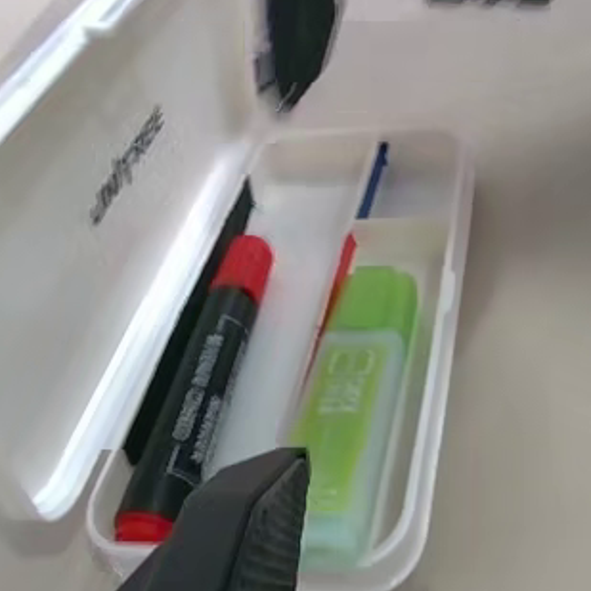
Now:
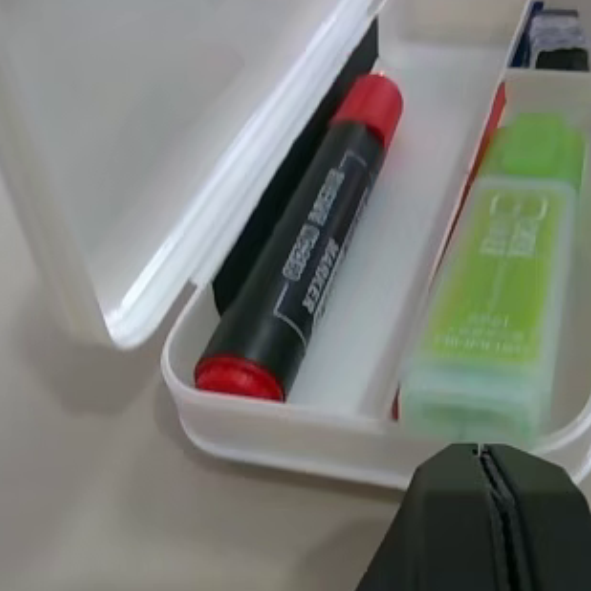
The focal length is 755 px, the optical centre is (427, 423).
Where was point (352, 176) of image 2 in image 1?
[229, 337]
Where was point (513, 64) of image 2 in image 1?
[361, 211]
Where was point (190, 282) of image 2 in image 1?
[104, 449]
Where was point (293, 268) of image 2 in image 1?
[181, 430]
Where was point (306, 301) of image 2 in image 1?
[195, 454]
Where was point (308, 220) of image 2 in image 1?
[193, 384]
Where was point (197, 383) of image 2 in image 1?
[116, 534]
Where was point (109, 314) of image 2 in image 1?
[38, 495]
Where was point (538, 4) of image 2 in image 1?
[384, 145]
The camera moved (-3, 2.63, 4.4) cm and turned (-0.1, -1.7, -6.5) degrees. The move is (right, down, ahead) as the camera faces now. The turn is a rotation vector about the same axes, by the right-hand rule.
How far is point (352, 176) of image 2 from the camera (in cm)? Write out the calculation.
Same point in image 1: (229, 337)
Lens distortion: small
Corrected for the turn = (229, 337) rotated by (0.1, 1.7, 6.5) degrees = (264, 316)
Disparity in y = 316 − 176 = 140 px
Pixels from centre = 316 − 423 = -107 px
Depth = (focal length × move down − pixels from centre × move ahead) ÷ disparity = (755 × 2.63 − (-107) × 4.4) ÷ 140 = (1985.65 − (-470.8)) ÷ 140 = 2456.45 ÷ 140 = 17.5 cm
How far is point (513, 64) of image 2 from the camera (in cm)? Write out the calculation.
Same point in image 1: (361, 211)
Lens distortion: too large to triangulate
Depth by eye ≈ 20.4 cm
